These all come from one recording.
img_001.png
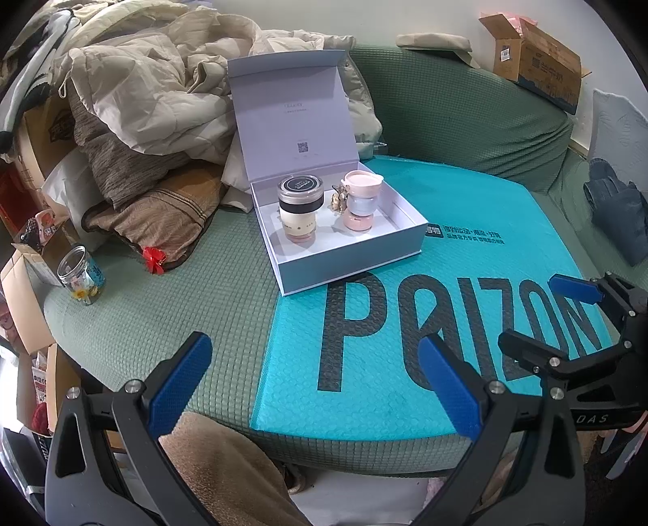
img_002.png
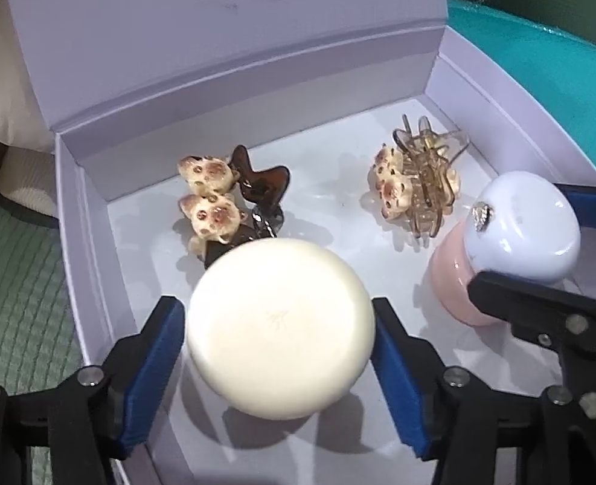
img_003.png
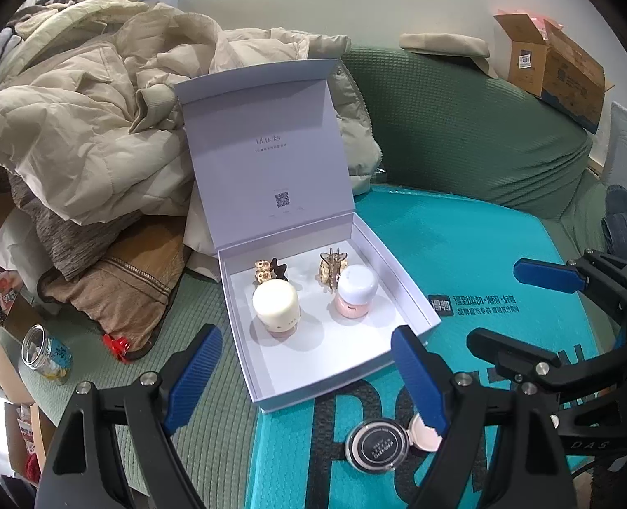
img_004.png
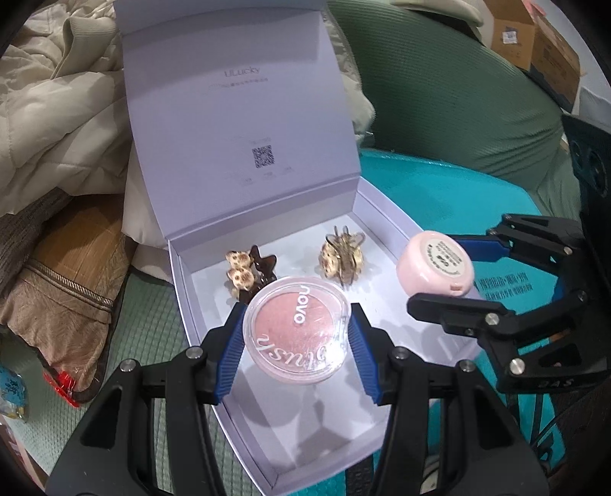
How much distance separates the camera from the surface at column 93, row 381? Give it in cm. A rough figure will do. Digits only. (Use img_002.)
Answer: 7
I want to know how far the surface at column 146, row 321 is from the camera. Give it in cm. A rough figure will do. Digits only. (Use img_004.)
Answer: 20
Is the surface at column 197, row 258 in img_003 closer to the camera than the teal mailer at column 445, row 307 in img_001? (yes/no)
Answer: no
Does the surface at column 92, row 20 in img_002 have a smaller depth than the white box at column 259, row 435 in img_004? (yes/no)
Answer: yes
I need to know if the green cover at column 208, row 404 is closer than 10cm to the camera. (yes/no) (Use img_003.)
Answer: no
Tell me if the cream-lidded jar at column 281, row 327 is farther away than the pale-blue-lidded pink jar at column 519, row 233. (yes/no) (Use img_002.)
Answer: no
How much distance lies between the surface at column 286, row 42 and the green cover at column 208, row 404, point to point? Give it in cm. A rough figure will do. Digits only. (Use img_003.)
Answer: 59
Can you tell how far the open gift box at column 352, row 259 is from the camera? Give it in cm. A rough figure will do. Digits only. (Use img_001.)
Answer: 32
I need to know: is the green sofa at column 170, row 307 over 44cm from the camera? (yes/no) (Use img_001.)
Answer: no
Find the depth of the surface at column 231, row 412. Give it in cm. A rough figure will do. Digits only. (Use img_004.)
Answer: 13
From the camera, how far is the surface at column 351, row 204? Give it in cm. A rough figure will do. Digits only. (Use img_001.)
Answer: 37
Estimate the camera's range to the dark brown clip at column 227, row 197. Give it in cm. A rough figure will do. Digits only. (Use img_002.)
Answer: 14
